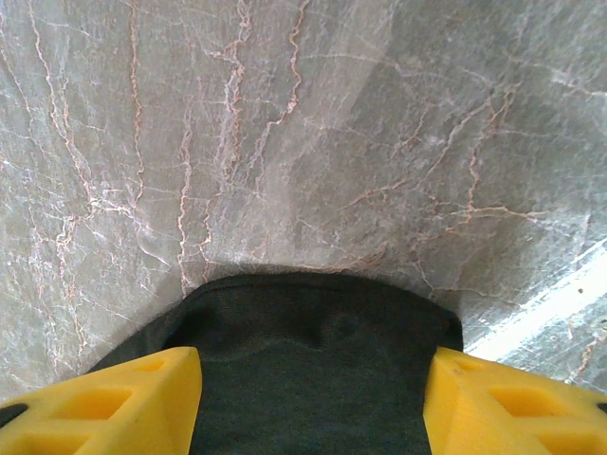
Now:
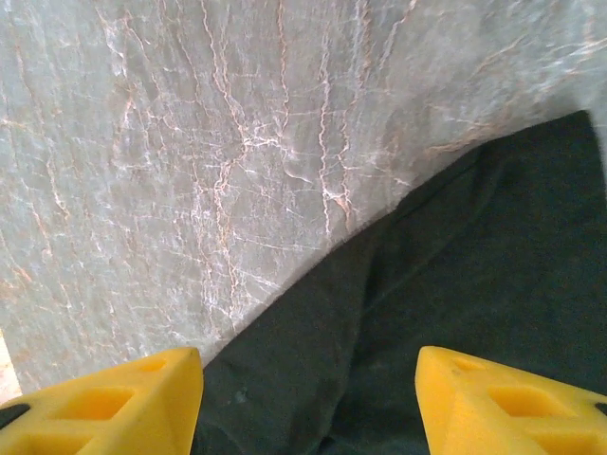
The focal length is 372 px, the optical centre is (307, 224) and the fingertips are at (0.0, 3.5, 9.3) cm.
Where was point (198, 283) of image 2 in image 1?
[40, 333]
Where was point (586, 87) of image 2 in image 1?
[463, 250]
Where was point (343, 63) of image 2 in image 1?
[208, 149]
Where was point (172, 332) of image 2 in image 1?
[10, 374]
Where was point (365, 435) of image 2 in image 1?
out of view
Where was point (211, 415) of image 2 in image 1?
out of view
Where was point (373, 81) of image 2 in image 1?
[241, 179]
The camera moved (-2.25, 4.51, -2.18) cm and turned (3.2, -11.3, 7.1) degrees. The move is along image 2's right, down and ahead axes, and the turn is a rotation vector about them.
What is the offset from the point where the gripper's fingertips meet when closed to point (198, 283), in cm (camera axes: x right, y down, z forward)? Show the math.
Match in image 1: (40, 333)
Lens distortion: small
Without the rotation = (40, 333) rotated by (-3.2, 11.3, -7.1) degrees = (149, 368)
Disparity in y = 368 − 283 = 85 px
Pixels from centre = 368 − 224 = 144 px
Depth = (focal length × move down − pixels from centre × move ahead) ÷ disparity = (372 × 4.51 − 144 × (-2.18)) ÷ 85 = (1677.72 − (-313.92)) ÷ 85 = 1991.64 ÷ 85 = 23.4 cm
Right of the camera = (x − centre x) × depth ÷ focal length = (198 − 307) × 23.4 ÷ 372 = -6.9 cm
Down from the camera = (y − centre y) × depth ÷ focal length = (283 − 224) × 23.4 ÷ 372 = 3.7 cm
Offset = (right, down, depth) − fingertips = (-6.9, 3.7, 23.4) − (0.0, 3.5, 9.3) = (-6.9, 0.2, 14.1) cm
Between the fingers? no
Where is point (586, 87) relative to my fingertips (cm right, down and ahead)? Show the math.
Match in image 1: (463, 250)
Lens distortion: small
Without the rotation = (463, 250) rotated by (-3.2, 11.3, -7.1) degrees = (563, 248)
Disparity in y = 248 − 87 = 161 px
Pixels from centre = 248 − 224 = 24 px
Depth = (focal length × move down − pixels from centre × move ahead) ÷ disparity = (372 × 4.51 − 24 × (-2.18)) ÷ 161 = (1677.72 − (-52.32)) ÷ 161 = 1730.04 ÷ 161 = 10.7 cm
Right of the camera = (x − centre x) × depth ÷ focal length = (586 − 307) × 10.7 ÷ 372 = 8.0 cm
Down from the camera = (y − centre y) × depth ÷ focal length = (87 − 224) × 10.7 ÷ 372 = -3.9 cm
Offset = (right, down, depth) − fingertips = (8.0, -3.9, 10.7) − (0.0, 3.5, 9.3) = (8.0, -7.4, 1.4) cm
Between the fingers? no
